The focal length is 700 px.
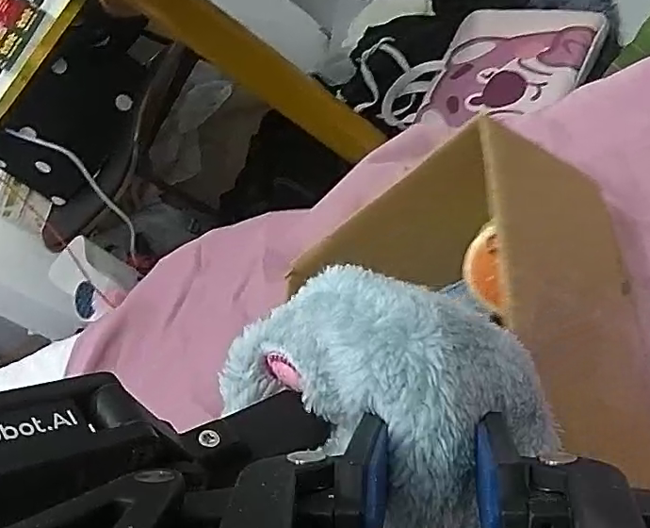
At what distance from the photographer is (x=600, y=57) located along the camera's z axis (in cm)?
101.6

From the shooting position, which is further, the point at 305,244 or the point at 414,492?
the point at 305,244

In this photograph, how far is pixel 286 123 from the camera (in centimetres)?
135.7

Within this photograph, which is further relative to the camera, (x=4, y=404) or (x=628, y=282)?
(x=628, y=282)

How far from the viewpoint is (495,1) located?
47.83 inches

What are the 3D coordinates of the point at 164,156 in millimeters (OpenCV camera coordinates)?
(-374, -245, 1581)

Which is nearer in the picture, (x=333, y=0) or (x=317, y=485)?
(x=317, y=485)

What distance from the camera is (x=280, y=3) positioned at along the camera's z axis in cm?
173.0

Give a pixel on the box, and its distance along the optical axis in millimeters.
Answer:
(558, 239), 263 millimeters

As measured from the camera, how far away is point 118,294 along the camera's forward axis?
131.9 centimetres

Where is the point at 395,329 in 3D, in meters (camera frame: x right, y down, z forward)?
(0.014, 0.013, 0.138)

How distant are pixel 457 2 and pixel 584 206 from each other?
1077 mm

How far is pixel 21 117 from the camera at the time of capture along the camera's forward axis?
1231 millimetres

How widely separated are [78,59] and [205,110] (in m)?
0.39

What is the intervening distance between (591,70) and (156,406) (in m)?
0.81

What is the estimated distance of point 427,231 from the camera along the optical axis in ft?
1.14

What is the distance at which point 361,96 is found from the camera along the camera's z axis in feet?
4.19

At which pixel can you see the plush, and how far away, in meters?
(407, 362), 0.132 meters

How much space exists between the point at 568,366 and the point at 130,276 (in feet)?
4.11
